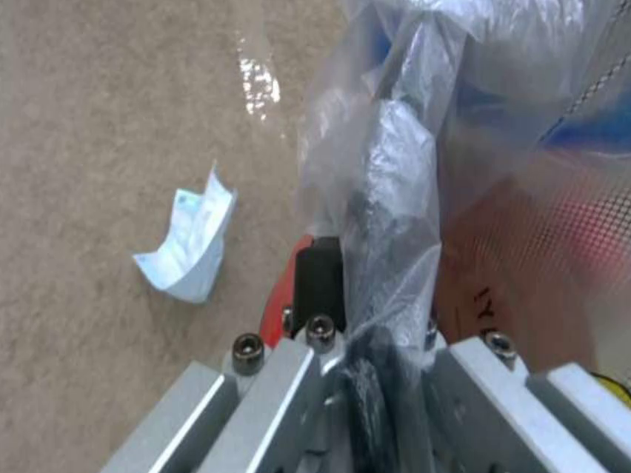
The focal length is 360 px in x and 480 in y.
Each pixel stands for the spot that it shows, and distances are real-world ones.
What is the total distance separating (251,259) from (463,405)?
1.109 feet

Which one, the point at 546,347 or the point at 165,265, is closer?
the point at 546,347

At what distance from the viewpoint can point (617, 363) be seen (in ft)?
0.632

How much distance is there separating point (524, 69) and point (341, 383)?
0.355 ft

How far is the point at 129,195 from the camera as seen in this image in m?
0.403

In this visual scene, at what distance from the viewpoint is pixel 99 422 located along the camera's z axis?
34.1cm

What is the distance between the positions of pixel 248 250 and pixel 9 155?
27.9 cm

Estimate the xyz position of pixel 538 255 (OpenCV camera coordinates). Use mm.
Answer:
(131, 8, 213)

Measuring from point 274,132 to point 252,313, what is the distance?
0.170 meters

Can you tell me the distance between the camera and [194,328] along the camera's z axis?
1.227 feet

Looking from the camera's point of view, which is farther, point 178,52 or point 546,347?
point 178,52

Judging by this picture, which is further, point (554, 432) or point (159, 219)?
point (159, 219)

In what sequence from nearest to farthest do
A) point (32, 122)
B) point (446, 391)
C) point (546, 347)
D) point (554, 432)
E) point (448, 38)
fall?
point (554, 432), point (446, 391), point (448, 38), point (546, 347), point (32, 122)

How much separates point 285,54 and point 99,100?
0.231 metres

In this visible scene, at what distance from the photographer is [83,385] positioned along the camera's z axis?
0.347m

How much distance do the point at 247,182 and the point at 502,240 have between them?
0.934 feet

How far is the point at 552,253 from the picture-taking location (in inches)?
8.18

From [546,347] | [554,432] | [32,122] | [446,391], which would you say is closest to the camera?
[554,432]

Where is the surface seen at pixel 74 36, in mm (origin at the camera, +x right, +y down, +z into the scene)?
(-301, -187, 448)

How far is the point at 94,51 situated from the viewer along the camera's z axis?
1.462 feet

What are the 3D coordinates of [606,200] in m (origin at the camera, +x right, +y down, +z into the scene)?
(0.150, -0.014, 0.187)

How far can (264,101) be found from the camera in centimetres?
45.6

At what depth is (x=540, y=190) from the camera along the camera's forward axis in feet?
0.667
